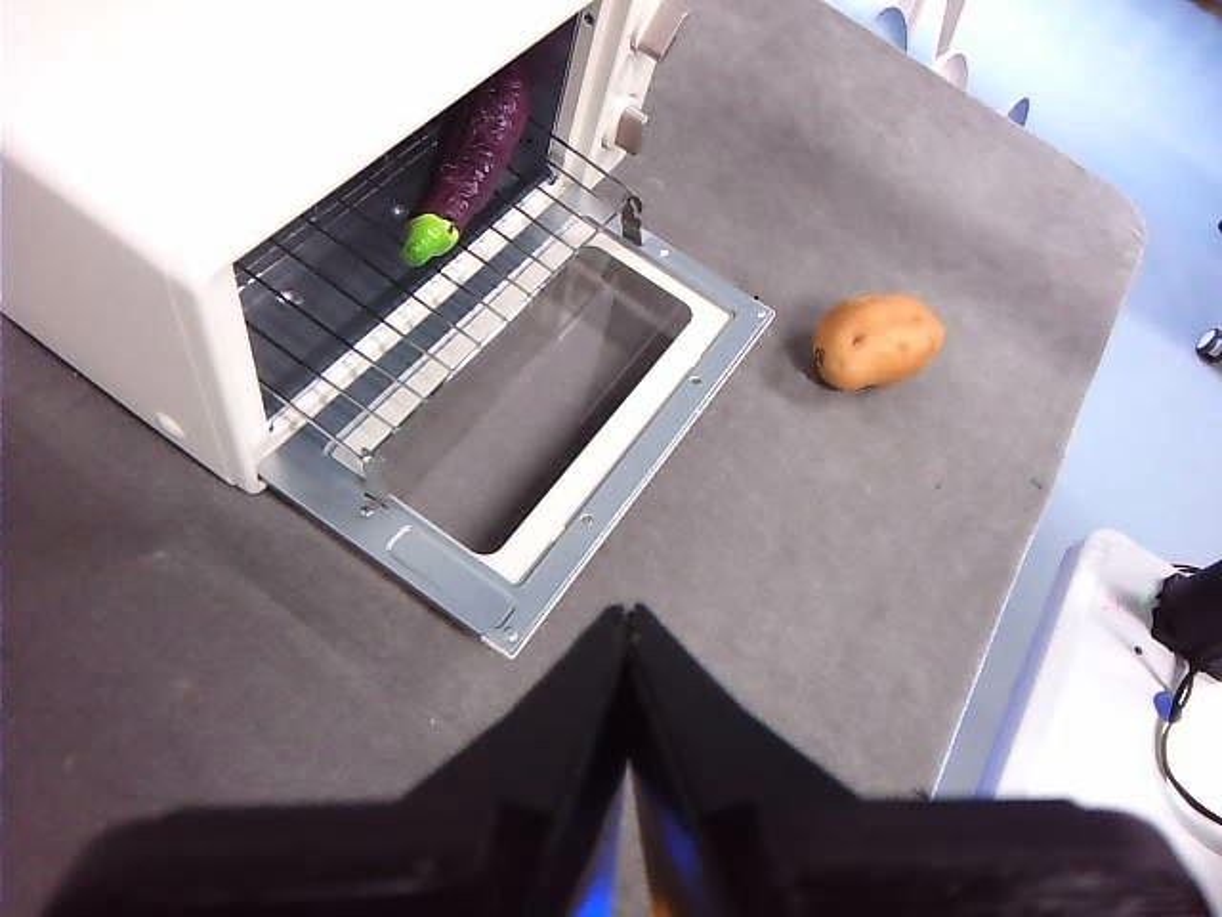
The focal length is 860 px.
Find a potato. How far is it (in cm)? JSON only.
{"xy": [875, 339], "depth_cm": 57.4}
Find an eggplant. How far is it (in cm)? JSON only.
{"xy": [489, 119], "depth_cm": 52.1}
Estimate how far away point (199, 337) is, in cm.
32.7
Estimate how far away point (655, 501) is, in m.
0.53
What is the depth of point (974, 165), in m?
0.77
